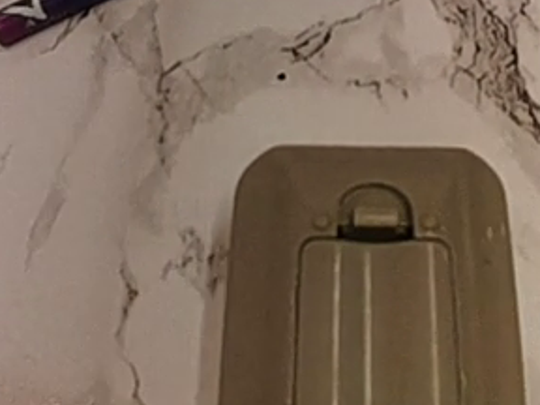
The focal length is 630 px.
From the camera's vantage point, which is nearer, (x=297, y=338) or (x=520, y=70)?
(x=297, y=338)

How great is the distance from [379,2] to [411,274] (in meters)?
0.089

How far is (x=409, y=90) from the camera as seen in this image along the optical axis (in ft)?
0.472

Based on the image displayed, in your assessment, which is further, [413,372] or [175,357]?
[175,357]

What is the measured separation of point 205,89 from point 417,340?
89 mm

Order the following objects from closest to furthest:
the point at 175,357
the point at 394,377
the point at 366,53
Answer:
the point at 394,377 < the point at 175,357 < the point at 366,53

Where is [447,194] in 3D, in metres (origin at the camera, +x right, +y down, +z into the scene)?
(0.029, -0.001, 0.102)

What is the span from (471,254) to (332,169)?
27 millimetres

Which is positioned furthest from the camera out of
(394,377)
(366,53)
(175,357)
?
(366,53)

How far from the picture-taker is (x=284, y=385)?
0.090m

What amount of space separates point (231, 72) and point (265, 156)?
50 millimetres

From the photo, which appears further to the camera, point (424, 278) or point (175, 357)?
point (175, 357)

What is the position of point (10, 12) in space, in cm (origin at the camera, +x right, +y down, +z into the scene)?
(-7.6, -5.2, 16.7)

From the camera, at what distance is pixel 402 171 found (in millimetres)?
105

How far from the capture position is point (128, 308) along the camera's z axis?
13.2cm

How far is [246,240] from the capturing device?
105mm

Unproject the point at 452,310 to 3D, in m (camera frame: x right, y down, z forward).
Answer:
(0.027, 0.017, 0.093)

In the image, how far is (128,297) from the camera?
133mm

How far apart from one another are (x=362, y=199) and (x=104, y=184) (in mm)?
70

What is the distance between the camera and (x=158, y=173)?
0.146 meters

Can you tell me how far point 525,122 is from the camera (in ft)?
0.442

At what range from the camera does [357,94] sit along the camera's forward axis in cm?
14.6

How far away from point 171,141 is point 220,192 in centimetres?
1.9
